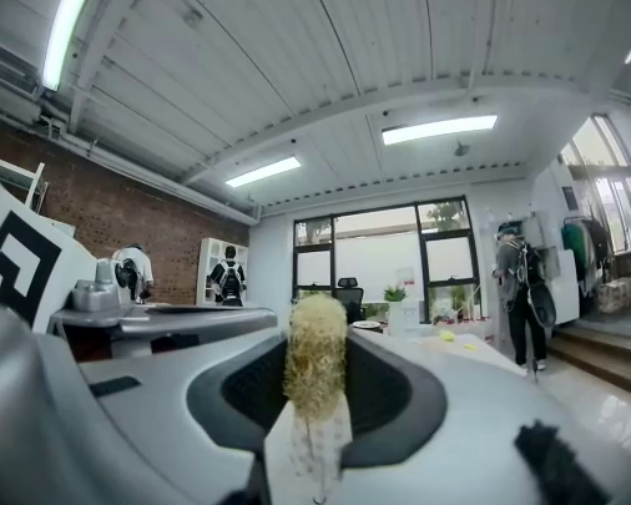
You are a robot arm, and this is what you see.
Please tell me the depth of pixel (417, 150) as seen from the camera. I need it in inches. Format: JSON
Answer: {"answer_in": 89.0}
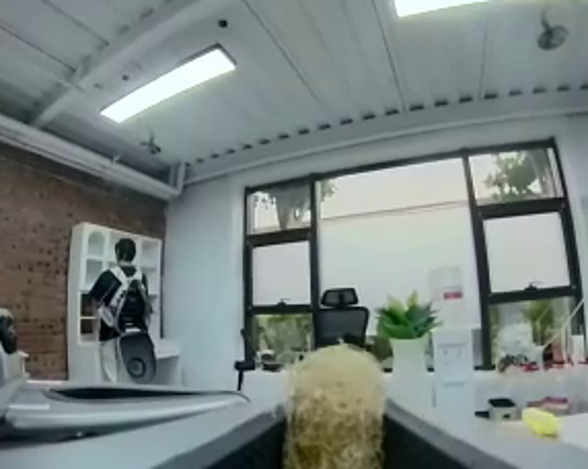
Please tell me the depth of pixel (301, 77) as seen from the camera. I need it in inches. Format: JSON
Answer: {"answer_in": 96.5}
